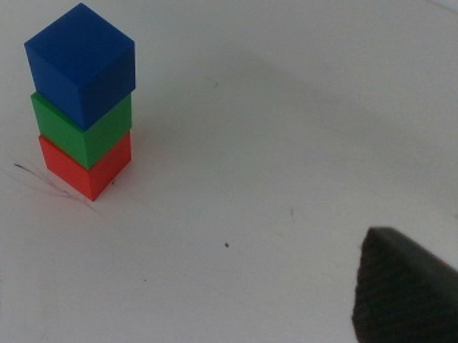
Is my end effector aligned on the green cube seen at (86, 145) inside 0.05 m? Nope.
Tell me whether the blue cube seen at (81, 51) is left or right of the end effector. Should be left.
How far from the camera would you say the blue cube seen at (81, 51) is? 0.375 m from the camera.
Would a 0.64 m advance of the TCP along its approach vector fall short of the green cube seen at (86, 145)? Nope.
